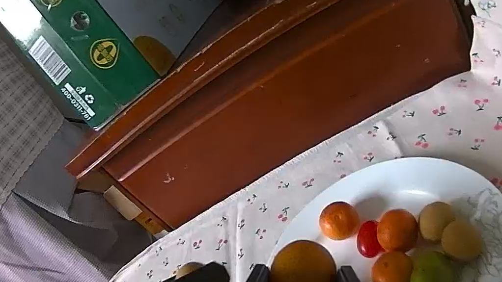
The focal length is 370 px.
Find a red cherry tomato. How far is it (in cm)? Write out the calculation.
Pixel: (367, 242)
Endpoints: (365, 222), (371, 257)
Apparent span = √((371 - 365)² + (257 - 222)²) = 36 px
Real span ≈ 2.7 cm
Distance = focal length × real span / apparent span = 370 × 2.7 / 36 = 27.8 cm
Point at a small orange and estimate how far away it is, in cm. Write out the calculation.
Pixel: (397, 229)
Endpoints: (377, 230), (418, 230)
Apparent span = 418 - 377 = 41 px
Real span ≈ 2.9 cm
Distance = focal length × real span / apparent span = 370 × 2.9 / 41 = 26.2 cm
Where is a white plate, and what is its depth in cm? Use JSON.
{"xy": [408, 182], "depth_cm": 29.1}
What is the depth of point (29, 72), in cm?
56.2
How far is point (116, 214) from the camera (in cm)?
60.1
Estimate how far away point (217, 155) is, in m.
0.40
